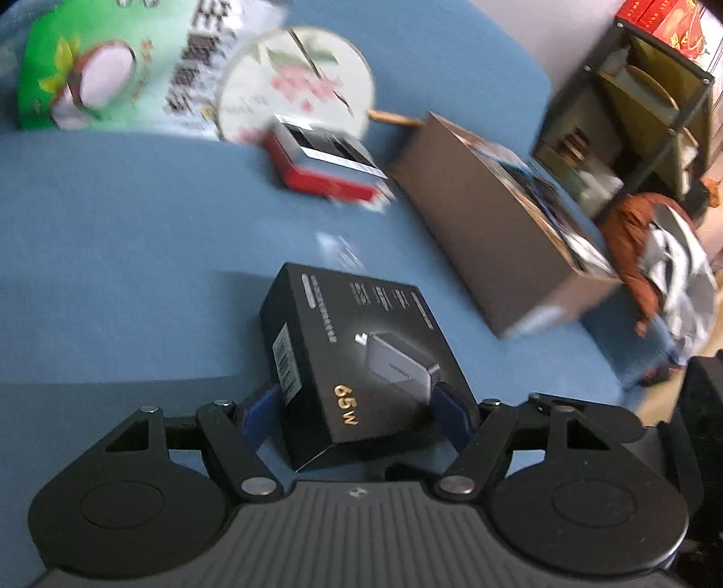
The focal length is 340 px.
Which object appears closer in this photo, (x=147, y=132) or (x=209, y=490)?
(x=209, y=490)

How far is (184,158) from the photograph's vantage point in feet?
0.890

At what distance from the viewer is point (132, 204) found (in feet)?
0.668

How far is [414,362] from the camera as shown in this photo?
149mm

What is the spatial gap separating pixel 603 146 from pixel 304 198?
1.112 m

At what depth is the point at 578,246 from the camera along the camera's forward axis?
15.43 inches

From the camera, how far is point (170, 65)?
24.3 cm

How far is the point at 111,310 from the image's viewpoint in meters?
0.150

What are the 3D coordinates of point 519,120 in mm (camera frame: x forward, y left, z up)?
(521, -311, 359)

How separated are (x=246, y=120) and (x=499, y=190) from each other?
0.989 ft

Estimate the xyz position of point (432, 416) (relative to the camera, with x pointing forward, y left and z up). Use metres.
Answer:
(0.141, -0.033, -0.048)

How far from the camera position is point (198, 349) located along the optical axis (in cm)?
16.8

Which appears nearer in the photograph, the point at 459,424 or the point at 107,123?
the point at 459,424

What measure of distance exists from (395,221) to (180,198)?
9.50 inches

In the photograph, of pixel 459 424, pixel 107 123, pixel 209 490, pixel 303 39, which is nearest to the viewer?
pixel 209 490

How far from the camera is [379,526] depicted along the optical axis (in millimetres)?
49

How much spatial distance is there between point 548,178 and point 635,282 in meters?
0.290

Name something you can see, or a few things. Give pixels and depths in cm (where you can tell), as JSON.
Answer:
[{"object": "brown cardboard box", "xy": [492, 225], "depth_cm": 34.2}, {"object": "shelf", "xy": [642, 103]}]
